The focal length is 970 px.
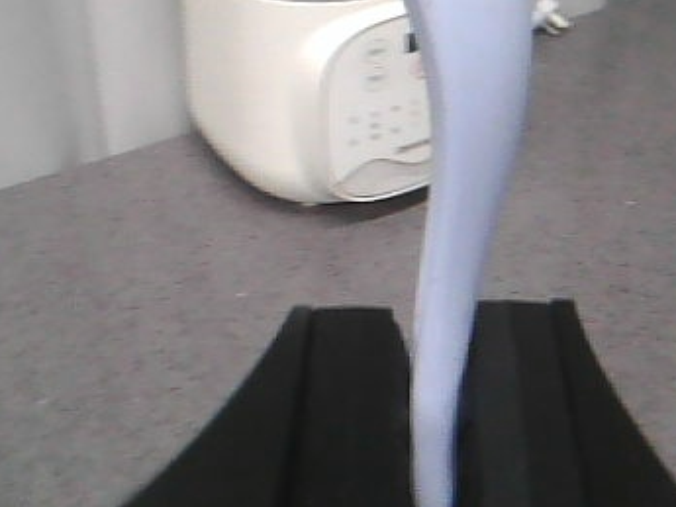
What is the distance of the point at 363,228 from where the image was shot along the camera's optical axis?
660 millimetres

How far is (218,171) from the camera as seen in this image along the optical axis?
2.354ft

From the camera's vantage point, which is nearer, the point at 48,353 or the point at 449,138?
the point at 449,138

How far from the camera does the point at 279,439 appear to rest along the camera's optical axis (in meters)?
0.088

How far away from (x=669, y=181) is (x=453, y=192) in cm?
63.3

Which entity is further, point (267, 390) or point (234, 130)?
point (234, 130)

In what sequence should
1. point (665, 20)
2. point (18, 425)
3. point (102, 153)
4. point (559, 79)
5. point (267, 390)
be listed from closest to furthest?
point (267, 390) → point (18, 425) → point (102, 153) → point (559, 79) → point (665, 20)

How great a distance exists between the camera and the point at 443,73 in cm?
9.8

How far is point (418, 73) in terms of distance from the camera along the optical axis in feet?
1.973

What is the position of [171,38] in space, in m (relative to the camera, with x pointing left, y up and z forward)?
(0.123, 0.158, 0.713)

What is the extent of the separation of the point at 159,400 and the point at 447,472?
471 mm

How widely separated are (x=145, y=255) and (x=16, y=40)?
176 mm

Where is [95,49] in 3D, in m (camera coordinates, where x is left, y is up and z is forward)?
(0.174, 0.146, 0.701)

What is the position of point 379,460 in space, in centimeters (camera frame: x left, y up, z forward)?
(-0.4, -1.9, 9.1)

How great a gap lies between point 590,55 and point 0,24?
1.607 ft

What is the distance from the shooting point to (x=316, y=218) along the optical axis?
2.196ft

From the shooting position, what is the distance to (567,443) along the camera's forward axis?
92mm

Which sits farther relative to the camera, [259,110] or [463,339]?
[259,110]

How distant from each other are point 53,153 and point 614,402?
68.3cm

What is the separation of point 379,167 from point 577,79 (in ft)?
0.903

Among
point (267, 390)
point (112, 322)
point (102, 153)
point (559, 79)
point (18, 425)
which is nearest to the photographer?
point (267, 390)

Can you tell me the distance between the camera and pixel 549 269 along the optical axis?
2.028 feet

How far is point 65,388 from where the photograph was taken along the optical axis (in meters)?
0.560
